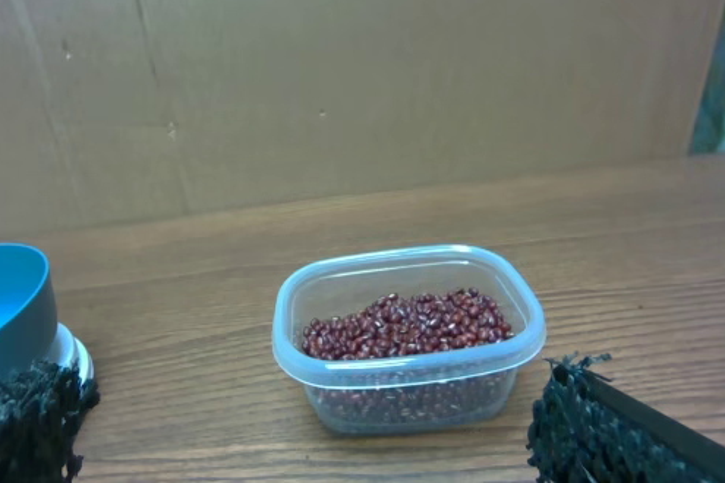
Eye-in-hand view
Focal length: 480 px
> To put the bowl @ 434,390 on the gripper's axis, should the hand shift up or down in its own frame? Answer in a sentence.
To aim directly at the bowl @ 434,390, the end effector must shift, in its own frame, down.
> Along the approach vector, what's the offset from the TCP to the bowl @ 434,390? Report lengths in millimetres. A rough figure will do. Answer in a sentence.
Only counting the approach direction, the bowl @ 434,390 is forward of the fingertip plane by 129 mm.
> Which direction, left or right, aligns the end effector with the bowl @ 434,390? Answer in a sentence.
To bring the tool in line with the bowl @ 434,390, nudge it right.
